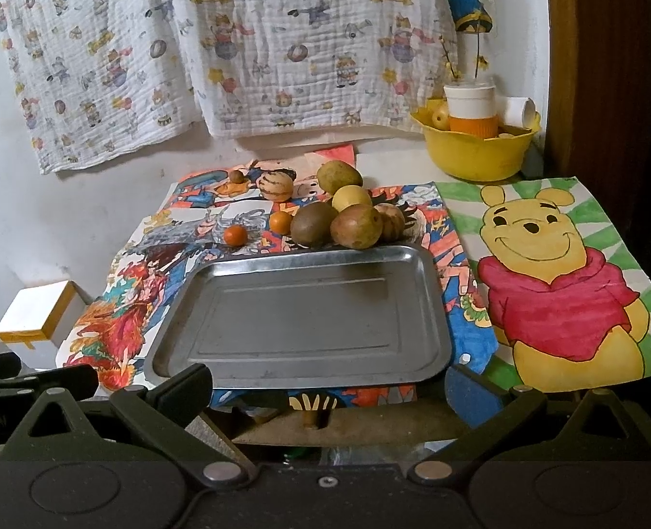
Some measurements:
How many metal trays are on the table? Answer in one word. One
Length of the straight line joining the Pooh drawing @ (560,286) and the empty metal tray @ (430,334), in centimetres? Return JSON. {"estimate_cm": 17.6}
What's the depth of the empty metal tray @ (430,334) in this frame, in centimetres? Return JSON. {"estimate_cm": 32.0}
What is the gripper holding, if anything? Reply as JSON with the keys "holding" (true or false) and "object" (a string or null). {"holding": false, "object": null}
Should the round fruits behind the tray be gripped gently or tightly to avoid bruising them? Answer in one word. Gently
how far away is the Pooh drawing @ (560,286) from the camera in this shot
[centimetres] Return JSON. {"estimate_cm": 34.6}
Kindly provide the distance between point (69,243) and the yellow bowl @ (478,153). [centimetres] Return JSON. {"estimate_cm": 107.7}
